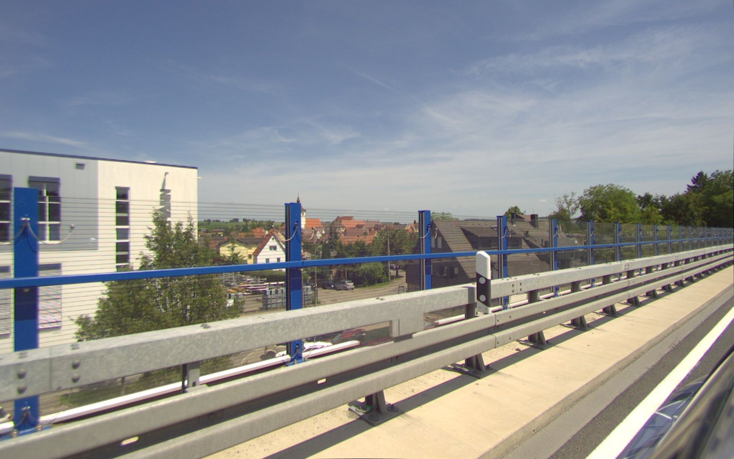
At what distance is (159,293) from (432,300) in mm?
29928

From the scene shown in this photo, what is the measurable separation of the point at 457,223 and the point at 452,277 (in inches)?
238

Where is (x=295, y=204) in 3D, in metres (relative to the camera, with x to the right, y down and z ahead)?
(-0.66, -0.20, 3.75)

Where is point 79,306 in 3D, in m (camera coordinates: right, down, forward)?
(-24.71, 6.86, 33.22)

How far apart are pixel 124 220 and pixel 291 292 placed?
21.5 metres

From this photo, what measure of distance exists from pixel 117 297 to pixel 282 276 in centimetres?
6065

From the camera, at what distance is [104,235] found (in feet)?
113

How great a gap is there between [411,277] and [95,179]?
32.8 metres

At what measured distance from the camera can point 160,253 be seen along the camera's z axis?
15054mm

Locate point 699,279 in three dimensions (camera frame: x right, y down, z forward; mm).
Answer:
(9631, 1479, 10847)

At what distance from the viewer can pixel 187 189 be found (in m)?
39.0

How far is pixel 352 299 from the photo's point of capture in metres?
55.6

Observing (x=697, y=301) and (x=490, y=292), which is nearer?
(x=697, y=301)

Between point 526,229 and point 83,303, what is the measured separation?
4666cm

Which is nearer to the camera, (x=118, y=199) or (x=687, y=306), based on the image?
(x=687, y=306)

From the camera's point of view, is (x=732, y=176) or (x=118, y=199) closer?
(x=118, y=199)

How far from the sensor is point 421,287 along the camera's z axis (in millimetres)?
42845

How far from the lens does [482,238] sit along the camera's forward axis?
130 ft

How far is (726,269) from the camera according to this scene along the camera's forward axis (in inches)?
526

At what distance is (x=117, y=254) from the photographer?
116 ft

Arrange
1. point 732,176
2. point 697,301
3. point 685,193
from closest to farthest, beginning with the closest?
1. point 697,301
2. point 685,193
3. point 732,176

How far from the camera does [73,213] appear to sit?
33.1m

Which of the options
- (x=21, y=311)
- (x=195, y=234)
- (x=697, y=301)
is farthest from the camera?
(x=195, y=234)
